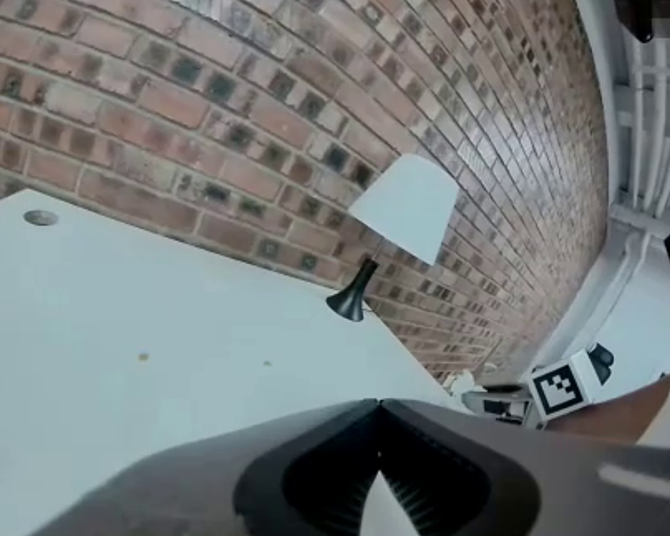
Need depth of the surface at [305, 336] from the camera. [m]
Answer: 0.403
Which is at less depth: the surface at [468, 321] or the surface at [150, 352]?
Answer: surface at [150, 352]
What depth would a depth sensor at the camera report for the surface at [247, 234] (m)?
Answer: 0.522
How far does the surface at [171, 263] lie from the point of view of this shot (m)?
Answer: 0.387
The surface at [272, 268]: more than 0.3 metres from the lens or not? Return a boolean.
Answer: true
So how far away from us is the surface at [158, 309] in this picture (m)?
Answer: 0.283
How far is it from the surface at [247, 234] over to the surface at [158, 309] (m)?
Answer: 0.269
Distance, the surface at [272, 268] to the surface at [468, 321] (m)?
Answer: 0.979
